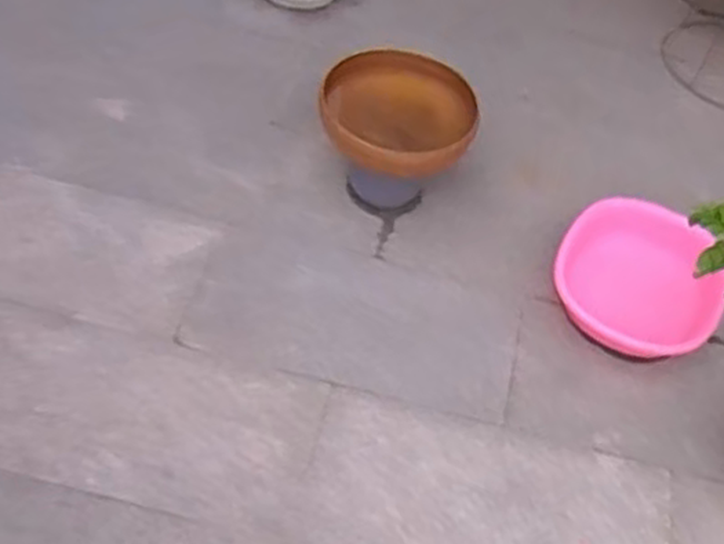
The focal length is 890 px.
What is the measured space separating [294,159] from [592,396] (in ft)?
2.545

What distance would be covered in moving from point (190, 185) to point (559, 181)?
760mm

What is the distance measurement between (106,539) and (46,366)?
0.348m

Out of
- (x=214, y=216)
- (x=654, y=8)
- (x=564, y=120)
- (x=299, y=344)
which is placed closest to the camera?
(x=299, y=344)

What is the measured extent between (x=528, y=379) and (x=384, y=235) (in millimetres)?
407

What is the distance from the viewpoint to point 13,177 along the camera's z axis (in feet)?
5.857

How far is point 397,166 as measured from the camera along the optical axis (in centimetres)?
165.2

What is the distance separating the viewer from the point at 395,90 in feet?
5.691

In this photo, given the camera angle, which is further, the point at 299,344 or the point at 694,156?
the point at 694,156

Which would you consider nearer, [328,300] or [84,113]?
[328,300]

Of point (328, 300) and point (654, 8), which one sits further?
point (654, 8)

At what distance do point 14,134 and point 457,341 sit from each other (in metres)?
1.018

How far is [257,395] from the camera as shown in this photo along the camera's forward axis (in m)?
1.525

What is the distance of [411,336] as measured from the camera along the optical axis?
1624 mm

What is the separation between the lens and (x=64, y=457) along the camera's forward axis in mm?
1429

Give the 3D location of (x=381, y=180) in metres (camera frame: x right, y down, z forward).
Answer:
(0.039, -0.183, 1.773)

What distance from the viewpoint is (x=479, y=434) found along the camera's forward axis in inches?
59.38

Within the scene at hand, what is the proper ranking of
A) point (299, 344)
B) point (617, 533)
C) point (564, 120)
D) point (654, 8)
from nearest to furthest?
point (617, 533) → point (299, 344) → point (564, 120) → point (654, 8)

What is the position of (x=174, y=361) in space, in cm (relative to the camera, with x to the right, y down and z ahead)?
(-32.7, 15.5, 155.7)

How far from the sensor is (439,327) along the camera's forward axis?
164.0 centimetres

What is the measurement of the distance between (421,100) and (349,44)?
443mm

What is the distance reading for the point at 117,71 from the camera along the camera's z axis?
6.650 feet

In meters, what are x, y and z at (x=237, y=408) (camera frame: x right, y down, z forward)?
(-0.209, 0.229, 1.503)
